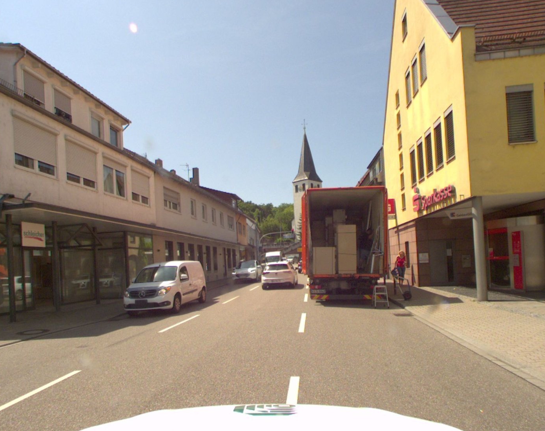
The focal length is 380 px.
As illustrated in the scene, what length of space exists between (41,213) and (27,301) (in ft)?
14.6

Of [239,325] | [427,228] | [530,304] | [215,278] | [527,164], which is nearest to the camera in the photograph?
[239,325]

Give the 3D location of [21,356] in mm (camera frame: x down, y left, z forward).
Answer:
(2601, 4726, 6718)

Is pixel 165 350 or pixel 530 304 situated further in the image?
pixel 530 304

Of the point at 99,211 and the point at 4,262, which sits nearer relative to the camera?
the point at 4,262

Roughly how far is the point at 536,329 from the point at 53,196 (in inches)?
562

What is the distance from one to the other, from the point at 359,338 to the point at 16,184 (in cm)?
1109

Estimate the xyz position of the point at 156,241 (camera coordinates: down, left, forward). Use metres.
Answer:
(1.50, 6.61, 21.23)

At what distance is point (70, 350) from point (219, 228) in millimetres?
26904

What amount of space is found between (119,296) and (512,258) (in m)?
16.5

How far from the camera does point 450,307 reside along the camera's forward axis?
10.7m

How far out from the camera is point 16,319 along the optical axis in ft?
38.4

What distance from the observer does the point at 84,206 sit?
48.6ft

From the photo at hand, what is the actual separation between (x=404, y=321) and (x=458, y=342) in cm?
230

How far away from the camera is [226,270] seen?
35.1 m

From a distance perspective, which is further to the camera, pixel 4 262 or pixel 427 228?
pixel 427 228

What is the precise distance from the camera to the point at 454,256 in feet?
56.2

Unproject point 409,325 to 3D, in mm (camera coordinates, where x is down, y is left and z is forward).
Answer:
(2496, -3093, 8539)

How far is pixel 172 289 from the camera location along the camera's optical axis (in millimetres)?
12388

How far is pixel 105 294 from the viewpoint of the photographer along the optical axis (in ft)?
59.0

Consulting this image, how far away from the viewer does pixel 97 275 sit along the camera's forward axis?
1816 centimetres

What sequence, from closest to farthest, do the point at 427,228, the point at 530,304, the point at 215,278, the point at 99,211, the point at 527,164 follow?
the point at 530,304
the point at 527,164
the point at 99,211
the point at 427,228
the point at 215,278

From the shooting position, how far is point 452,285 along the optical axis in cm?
1671
